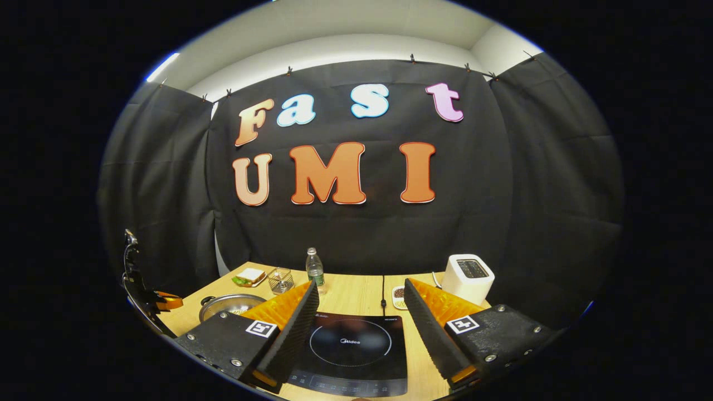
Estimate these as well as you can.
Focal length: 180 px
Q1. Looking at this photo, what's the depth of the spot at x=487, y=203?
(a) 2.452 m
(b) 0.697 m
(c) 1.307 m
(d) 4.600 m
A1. b

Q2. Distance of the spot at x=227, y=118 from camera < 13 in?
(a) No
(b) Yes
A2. a

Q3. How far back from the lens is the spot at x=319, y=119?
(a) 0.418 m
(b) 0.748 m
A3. b

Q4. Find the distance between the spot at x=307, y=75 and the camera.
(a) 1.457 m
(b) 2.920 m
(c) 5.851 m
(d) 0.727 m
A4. d

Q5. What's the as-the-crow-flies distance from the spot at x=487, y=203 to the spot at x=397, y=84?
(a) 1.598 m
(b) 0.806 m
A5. b

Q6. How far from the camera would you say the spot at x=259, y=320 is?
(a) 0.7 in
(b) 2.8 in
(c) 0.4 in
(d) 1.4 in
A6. b

